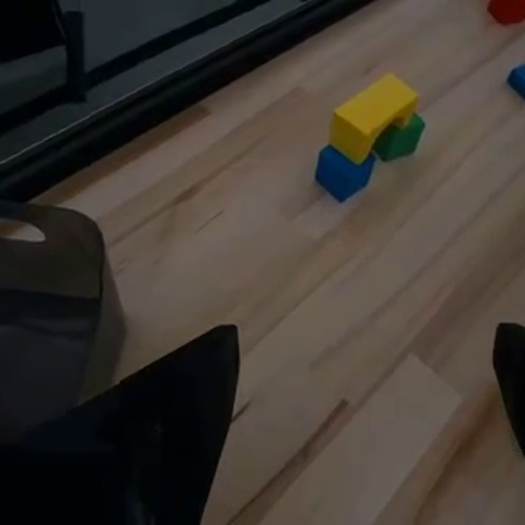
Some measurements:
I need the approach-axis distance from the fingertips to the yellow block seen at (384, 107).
around 0.238 m

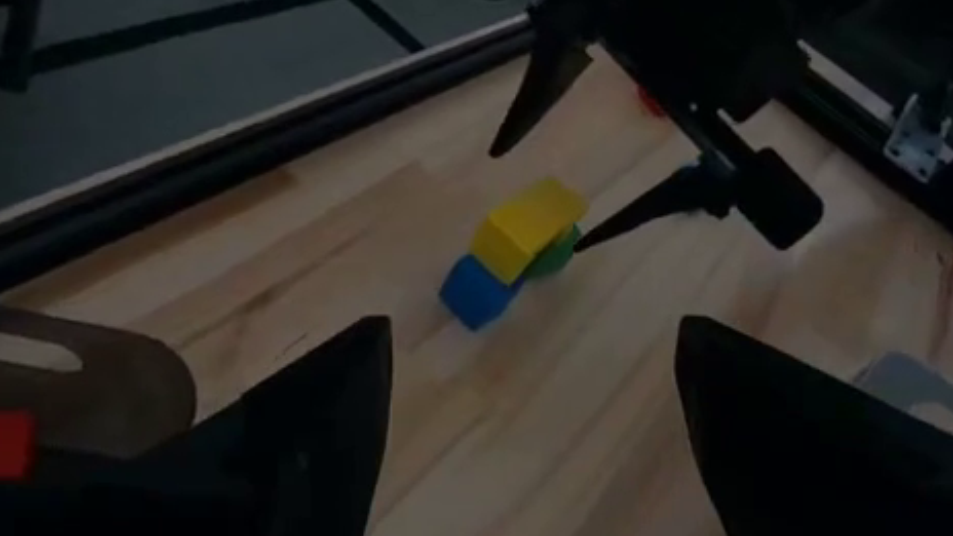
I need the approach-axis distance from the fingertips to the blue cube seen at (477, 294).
around 0.219 m

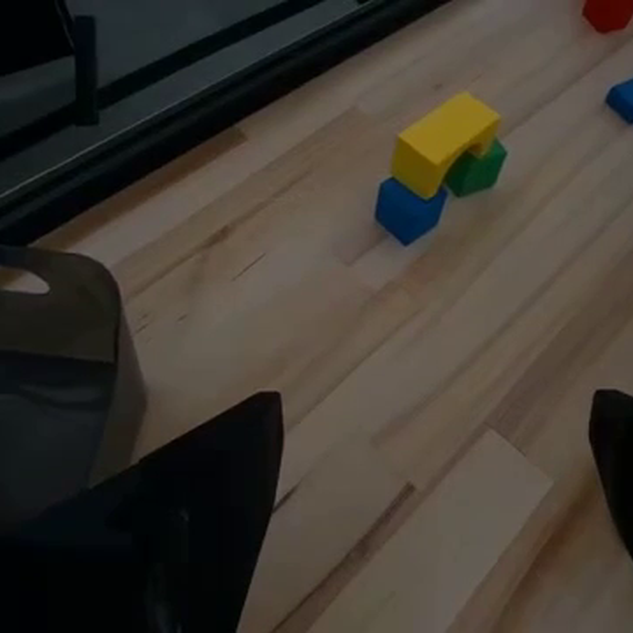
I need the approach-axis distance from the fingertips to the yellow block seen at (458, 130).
around 0.239 m

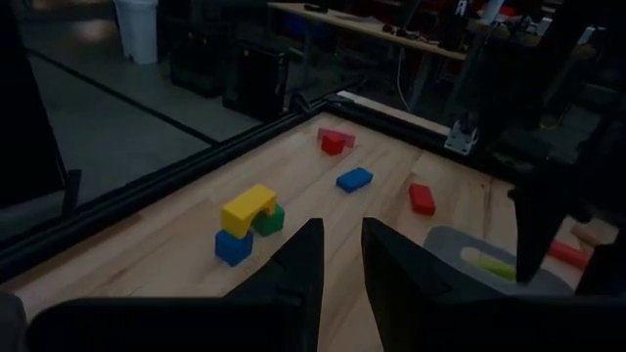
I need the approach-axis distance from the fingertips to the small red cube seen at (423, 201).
around 0.346 m

